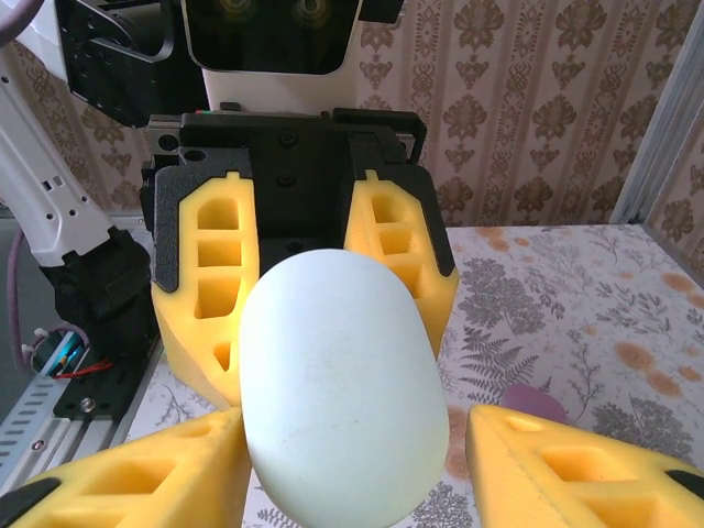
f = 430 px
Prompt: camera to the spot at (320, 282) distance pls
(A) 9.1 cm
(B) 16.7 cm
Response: A

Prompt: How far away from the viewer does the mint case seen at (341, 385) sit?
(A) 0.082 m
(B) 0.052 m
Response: A

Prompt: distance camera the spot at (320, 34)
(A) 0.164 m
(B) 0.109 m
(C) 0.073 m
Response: B

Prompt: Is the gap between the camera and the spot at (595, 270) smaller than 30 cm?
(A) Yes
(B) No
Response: B

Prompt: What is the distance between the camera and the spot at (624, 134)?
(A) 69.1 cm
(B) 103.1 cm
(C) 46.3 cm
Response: A

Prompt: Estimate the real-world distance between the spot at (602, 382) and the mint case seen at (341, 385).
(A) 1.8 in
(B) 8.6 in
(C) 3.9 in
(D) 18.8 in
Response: D

